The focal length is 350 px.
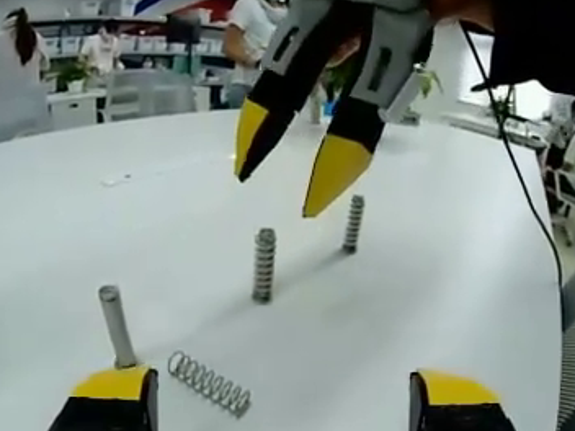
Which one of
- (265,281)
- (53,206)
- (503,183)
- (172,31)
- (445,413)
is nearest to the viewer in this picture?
(445,413)

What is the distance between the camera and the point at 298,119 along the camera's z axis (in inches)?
46.90

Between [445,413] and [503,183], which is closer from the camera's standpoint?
[445,413]

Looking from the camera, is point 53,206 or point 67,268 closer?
point 67,268

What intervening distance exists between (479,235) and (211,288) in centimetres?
34.3

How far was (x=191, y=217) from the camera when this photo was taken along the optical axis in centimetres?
38.7

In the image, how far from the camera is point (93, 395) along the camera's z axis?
72mm

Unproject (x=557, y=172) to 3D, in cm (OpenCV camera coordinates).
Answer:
(228.2, -36.5, 225.4)

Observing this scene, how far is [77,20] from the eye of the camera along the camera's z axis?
3862 millimetres

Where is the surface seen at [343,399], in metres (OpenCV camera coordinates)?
(0.032, 0.106, 0.178)

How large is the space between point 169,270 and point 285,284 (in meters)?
0.101

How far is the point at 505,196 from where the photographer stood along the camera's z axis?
0.600 m

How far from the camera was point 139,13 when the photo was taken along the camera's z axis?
4567mm

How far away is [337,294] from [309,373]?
3.55 inches

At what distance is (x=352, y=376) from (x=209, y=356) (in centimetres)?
8.9

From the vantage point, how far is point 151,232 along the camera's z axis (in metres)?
0.346

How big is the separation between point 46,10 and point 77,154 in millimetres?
5185

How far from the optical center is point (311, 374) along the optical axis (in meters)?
0.195

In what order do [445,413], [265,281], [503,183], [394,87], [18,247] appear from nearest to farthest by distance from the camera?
[445,413], [394,87], [265,281], [18,247], [503,183]

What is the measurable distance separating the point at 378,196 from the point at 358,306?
28.1 cm

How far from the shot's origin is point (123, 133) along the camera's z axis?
33.02 inches

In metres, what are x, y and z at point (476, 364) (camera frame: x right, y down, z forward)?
(0.132, 0.105, 0.201)
